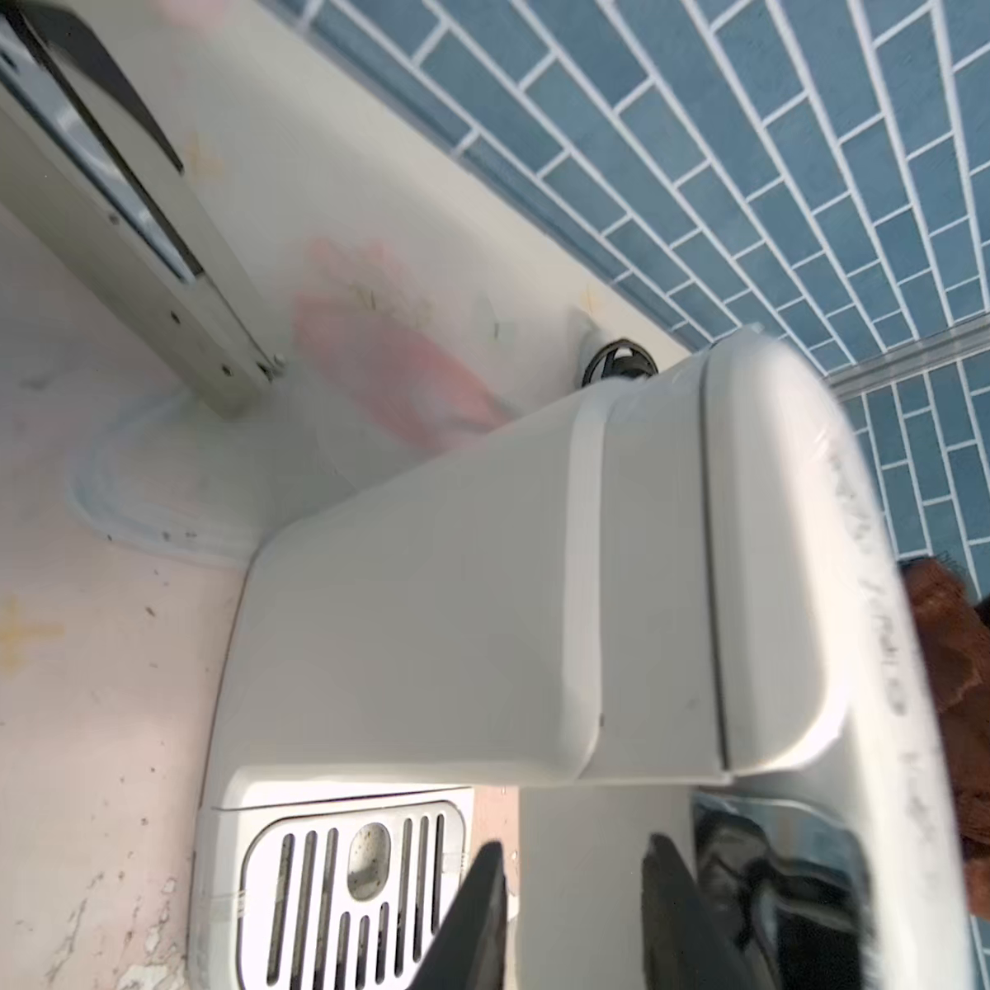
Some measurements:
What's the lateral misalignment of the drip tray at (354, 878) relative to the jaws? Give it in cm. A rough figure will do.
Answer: Something like 10 centimetres to the left.
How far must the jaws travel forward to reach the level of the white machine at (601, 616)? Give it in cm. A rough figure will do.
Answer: About 3 centimetres.
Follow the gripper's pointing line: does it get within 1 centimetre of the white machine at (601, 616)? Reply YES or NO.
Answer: NO
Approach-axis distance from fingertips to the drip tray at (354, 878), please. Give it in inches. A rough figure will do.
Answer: Still 4 inches.
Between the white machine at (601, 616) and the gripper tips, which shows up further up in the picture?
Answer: In the picture, the white machine at (601, 616) appears further up.
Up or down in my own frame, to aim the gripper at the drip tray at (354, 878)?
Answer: Move the gripper down.
